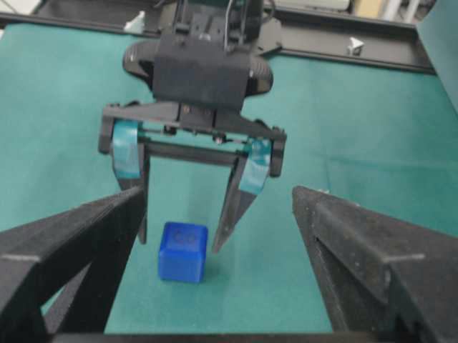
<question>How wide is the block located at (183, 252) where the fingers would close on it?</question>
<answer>To fit around the block located at (183, 252), the fingers should spread 3.9 cm.</answer>
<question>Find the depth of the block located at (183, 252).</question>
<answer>The estimated depth of the block located at (183, 252) from the camera is 39.4 cm.</answer>
